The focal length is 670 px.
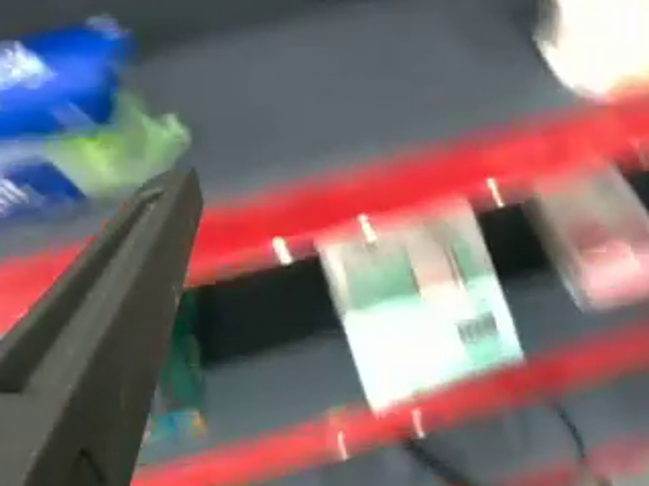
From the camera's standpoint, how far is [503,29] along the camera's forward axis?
0.415 m

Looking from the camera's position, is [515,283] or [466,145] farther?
[515,283]

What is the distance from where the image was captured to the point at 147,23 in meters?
0.465

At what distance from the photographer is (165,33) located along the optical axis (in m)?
0.457

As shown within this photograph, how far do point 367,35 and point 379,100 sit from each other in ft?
0.194

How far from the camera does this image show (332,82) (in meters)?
0.410

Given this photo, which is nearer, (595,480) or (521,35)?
(521,35)

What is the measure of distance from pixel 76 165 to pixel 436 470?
76.3 centimetres

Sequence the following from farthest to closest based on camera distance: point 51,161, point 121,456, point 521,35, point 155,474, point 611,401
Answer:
point 611,401 → point 155,474 → point 521,35 → point 51,161 → point 121,456

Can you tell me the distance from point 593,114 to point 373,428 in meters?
0.414

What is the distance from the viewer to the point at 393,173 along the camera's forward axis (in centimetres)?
37.0

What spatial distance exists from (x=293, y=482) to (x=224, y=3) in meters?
0.705

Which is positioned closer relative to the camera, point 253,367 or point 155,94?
point 155,94

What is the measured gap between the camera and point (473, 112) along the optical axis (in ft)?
1.250

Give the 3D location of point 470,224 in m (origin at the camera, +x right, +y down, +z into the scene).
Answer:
(0.160, -0.020, 0.714)

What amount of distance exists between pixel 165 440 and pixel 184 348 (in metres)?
0.090

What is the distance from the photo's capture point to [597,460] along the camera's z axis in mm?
951

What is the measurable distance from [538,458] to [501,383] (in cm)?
33.7

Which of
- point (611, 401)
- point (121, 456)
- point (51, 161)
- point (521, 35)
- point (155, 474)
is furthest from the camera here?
point (611, 401)

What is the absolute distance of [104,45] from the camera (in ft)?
1.023

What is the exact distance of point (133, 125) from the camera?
367mm

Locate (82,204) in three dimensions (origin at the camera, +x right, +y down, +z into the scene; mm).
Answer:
(-124, -21, 367)

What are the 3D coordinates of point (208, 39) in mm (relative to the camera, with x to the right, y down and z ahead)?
(-74, -134, 447)
